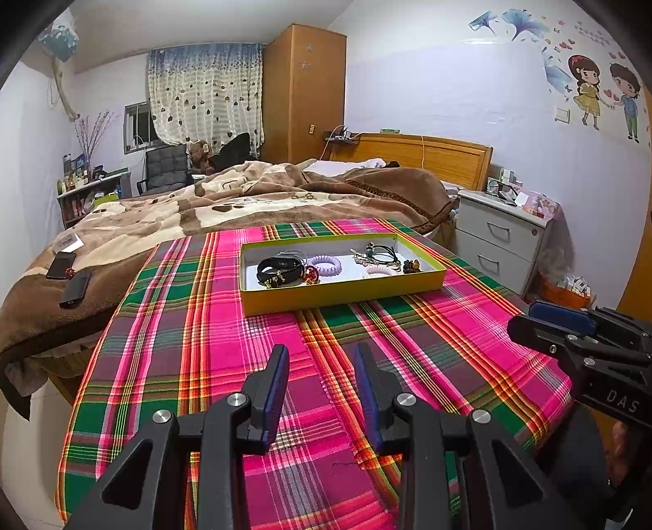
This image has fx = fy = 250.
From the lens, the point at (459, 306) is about 31 cm away.
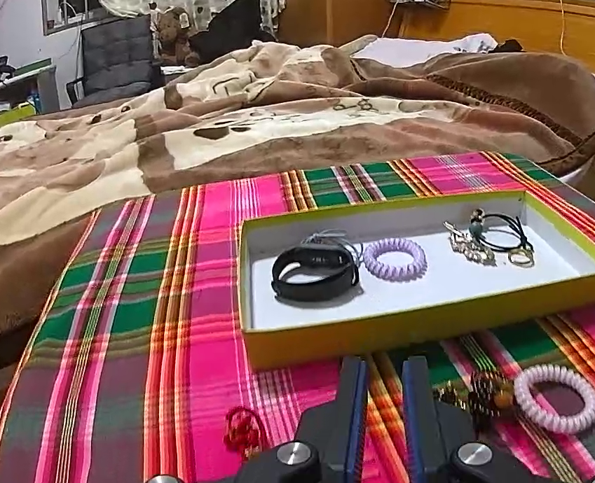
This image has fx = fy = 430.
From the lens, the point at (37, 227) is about 63 cm away.
